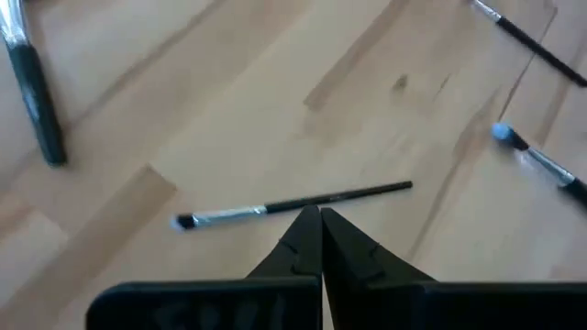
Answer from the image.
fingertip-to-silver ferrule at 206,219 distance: 0.090 m
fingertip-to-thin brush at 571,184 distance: 0.243 m
